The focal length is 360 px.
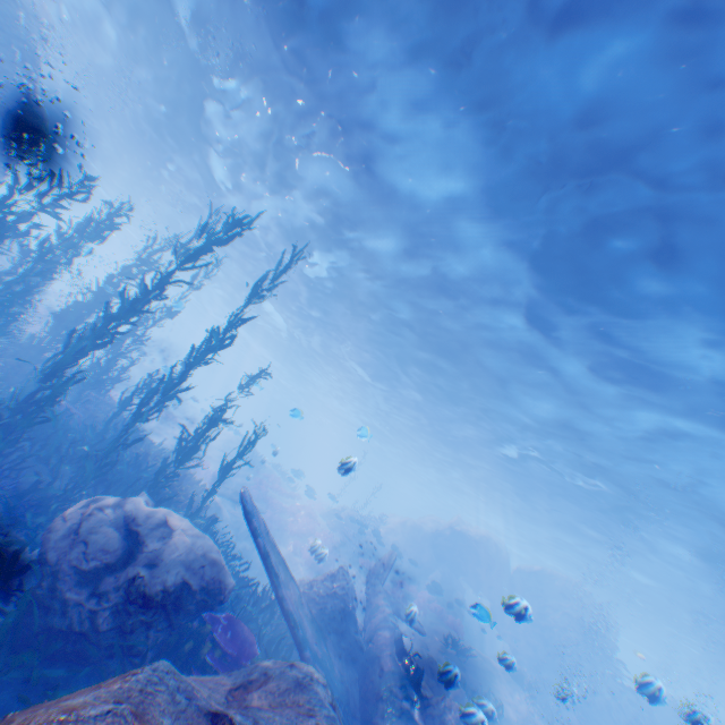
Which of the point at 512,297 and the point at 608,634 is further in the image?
the point at 608,634

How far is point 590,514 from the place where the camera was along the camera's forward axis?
2350cm

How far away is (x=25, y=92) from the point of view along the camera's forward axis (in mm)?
11578

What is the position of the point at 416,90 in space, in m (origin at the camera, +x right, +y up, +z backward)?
(1.37, 6.95, -9.24)

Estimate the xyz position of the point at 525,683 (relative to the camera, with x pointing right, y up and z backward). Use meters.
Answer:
(8.91, -17.59, -19.86)

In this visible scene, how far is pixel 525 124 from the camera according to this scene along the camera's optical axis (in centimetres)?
833

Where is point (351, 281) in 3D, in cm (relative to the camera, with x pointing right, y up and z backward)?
(-56, 425, -1900)

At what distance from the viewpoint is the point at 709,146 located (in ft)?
22.1

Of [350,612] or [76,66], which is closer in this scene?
[350,612]

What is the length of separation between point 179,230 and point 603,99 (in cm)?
3113

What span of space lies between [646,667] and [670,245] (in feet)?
260

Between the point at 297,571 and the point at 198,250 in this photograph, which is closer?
the point at 198,250

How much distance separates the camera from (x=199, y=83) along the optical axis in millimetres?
14195

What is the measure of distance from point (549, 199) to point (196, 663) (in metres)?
12.4

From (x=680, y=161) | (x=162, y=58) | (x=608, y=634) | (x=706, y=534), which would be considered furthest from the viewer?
(x=608, y=634)

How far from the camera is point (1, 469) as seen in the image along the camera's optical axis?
7.54 metres

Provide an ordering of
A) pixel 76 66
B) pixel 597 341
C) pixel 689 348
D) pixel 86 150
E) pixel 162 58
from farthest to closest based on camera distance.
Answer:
pixel 86 150 → pixel 76 66 → pixel 162 58 → pixel 597 341 → pixel 689 348

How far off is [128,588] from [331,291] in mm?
17926

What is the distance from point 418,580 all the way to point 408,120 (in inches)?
1084

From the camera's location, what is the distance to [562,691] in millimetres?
7621

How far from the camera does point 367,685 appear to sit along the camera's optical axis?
9.18m

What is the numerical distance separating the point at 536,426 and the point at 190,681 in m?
18.8

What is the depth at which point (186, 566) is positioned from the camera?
227 inches
